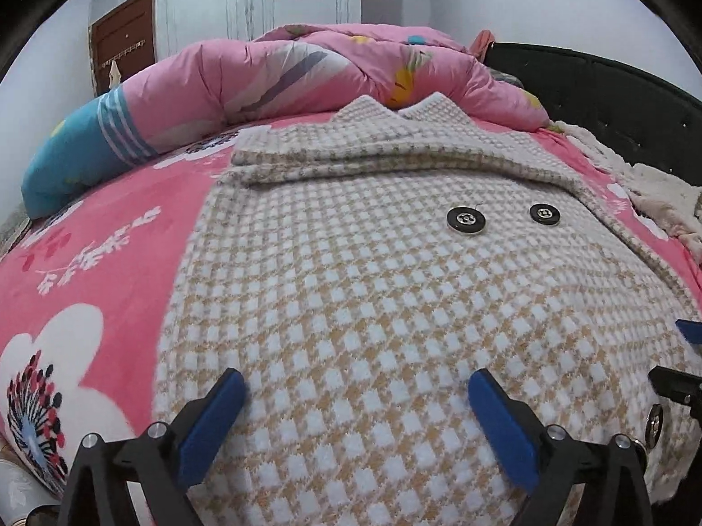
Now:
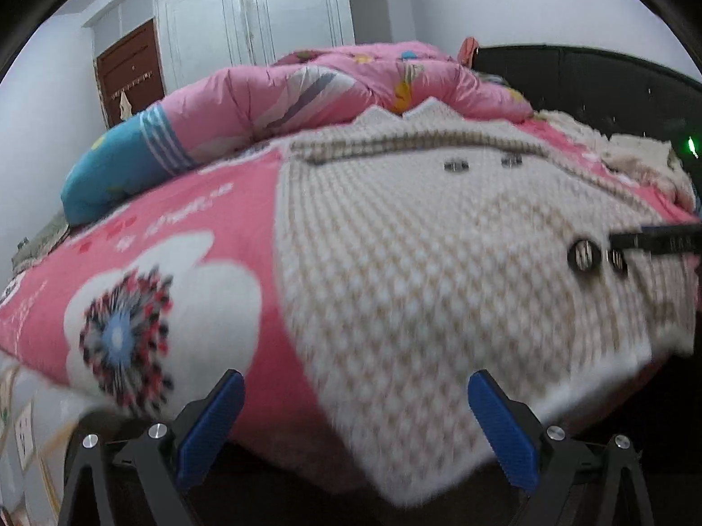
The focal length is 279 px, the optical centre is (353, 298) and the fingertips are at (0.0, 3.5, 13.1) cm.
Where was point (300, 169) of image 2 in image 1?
[232, 200]
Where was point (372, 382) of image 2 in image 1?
out of view
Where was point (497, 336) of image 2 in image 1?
out of view
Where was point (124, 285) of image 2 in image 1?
[29, 377]
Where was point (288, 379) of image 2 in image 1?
out of view
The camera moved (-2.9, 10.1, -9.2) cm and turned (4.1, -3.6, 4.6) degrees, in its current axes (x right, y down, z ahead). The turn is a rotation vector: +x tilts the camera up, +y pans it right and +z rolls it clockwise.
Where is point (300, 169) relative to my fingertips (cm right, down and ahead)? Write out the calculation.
Match in image 1: (232, 200)
Lens distortion: too large to triangulate
Depth by eye ≈ 30.2 cm
Right of the camera ≈ -6.2 cm
Down from the camera ≈ -15.3 cm
From the fingertips = (right, down, depth) − fingertips = (-6.2, -15.3, 30.2) − (0.0, 3.5, 13.1) = (-6.2, -18.8, 17.1) cm
Would the fingertips close on that exact spot? no
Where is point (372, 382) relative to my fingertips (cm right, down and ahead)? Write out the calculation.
Match in image 1: out of view, so can't triangulate
Depth by eye ≈ 14.2 cm
Right of the camera = (x − centre x) × depth / focal length = (372 − 353) × 14.2 / 279 = 1.0 cm
Down from the camera = (y − centre y) × depth / focal length = (382 − 298) × 14.2 / 279 = 4.3 cm
From the fingertips = (right, down, depth) − fingertips = (1.0, 4.3, 14.2) − (0.0, 3.5, 13.1) = (1.0, 0.8, 1.1) cm
Would the fingertips close on that exact spot? maybe
